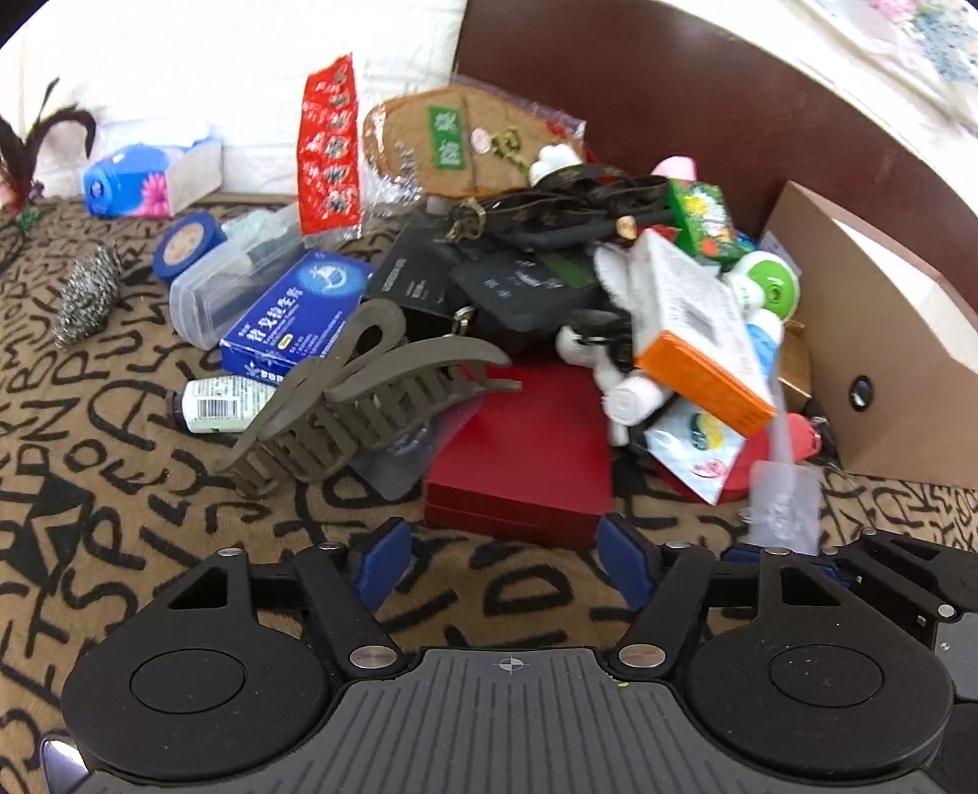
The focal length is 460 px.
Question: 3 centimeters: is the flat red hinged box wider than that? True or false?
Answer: true

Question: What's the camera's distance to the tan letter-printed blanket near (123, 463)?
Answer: 15.7 centimeters

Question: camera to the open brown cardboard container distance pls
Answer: 23.4 centimeters

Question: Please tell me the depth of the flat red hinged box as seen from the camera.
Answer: 17.8 centimeters

